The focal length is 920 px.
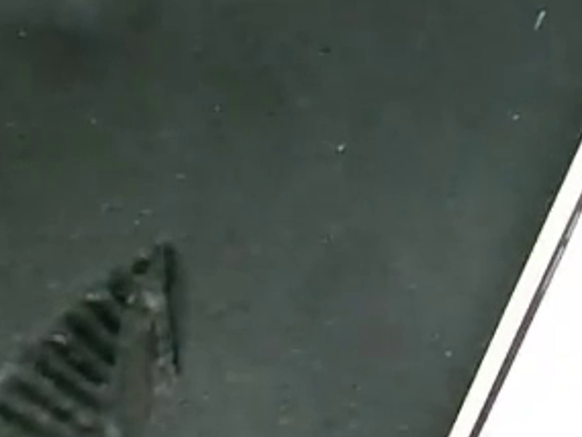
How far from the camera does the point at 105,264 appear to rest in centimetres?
19.5

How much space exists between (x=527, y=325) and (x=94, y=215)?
0.100m

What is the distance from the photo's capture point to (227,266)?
19.9 centimetres

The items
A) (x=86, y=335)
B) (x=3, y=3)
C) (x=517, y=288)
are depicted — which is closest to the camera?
(x=86, y=335)

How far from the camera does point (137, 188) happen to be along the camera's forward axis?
18.7 cm

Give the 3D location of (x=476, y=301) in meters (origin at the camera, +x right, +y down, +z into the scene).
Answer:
(0.042, 0.018, 0.210)

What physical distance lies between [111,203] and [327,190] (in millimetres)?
44

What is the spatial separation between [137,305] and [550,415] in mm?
141

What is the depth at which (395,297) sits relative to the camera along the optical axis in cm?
20.7

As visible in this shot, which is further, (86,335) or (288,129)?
(288,129)

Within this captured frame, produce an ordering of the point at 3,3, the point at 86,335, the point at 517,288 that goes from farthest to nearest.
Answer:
the point at 517,288 > the point at 3,3 > the point at 86,335

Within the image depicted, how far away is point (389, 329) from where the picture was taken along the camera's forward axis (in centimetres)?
21.2

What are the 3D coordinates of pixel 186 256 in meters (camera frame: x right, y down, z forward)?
(-0.022, 0.008, 0.196)

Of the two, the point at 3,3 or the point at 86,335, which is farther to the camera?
the point at 3,3

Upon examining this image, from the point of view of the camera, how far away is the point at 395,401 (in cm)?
22.3

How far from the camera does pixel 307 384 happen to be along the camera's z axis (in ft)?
0.713

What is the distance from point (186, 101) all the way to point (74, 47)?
0.023 metres

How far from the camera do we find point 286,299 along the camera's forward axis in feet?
0.671

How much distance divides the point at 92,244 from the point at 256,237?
34mm

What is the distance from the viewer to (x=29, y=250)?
0.628 ft

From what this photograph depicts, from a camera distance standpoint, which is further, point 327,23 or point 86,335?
point 327,23

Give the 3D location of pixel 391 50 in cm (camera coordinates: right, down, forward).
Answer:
(1.9, -3.2, 17.7)
